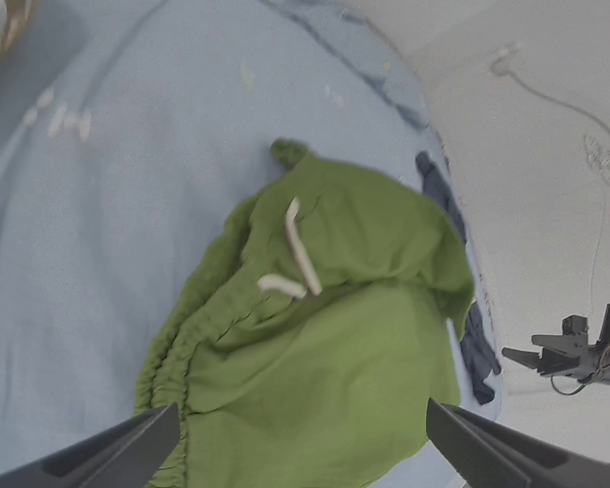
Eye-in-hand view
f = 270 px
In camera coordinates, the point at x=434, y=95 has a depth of 120.4 centimeters.
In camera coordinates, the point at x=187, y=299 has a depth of 13.0 centimeters.
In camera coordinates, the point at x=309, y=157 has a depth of 20.8 centimeters.
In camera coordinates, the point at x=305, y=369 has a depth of 19.0 centimeters.
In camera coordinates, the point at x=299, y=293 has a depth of 19.1 centimeters.
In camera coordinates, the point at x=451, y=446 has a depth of 6.7 centimeters.
